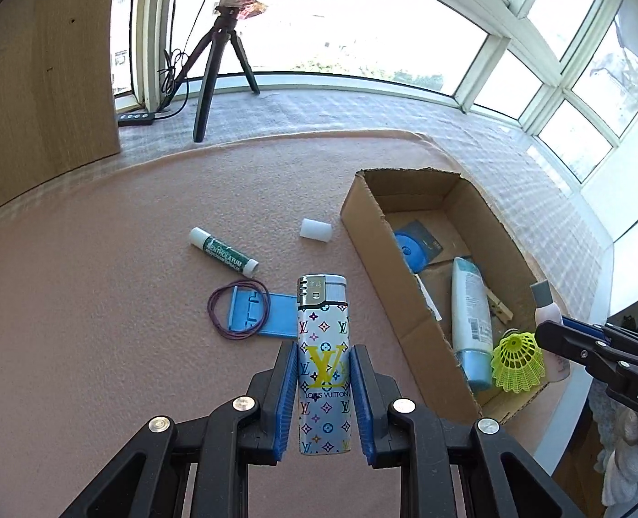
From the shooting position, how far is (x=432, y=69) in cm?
67.2

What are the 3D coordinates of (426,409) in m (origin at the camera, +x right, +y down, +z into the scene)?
(0.031, 0.043, 0.069)

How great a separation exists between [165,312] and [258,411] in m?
0.183

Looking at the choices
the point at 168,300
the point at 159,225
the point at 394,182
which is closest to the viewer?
the point at 168,300

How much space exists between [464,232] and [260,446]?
37.0cm

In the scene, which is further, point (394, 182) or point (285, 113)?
point (285, 113)

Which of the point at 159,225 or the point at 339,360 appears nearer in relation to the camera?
the point at 339,360

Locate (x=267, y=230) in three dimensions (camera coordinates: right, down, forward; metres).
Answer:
(-0.053, -0.030, 0.288)

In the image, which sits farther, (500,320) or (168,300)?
(500,320)

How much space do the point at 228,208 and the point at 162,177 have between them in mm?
104

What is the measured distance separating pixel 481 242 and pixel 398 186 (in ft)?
0.443

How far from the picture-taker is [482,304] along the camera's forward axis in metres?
0.255

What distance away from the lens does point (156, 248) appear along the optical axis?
24.4 cm

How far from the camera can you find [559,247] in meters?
0.482

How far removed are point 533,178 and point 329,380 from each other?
3.062ft

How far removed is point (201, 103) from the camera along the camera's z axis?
1.069ft

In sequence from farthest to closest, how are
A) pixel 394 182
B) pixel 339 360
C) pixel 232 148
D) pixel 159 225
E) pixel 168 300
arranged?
1. pixel 232 148
2. pixel 394 182
3. pixel 159 225
4. pixel 168 300
5. pixel 339 360

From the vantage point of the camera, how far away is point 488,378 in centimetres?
20.5

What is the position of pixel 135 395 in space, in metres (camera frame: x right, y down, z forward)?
(-0.145, 0.104, 0.168)

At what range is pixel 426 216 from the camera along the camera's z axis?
1.180ft

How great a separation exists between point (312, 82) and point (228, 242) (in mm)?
465

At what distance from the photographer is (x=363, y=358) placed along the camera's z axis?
9.9cm

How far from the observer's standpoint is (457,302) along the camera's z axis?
25.9 cm
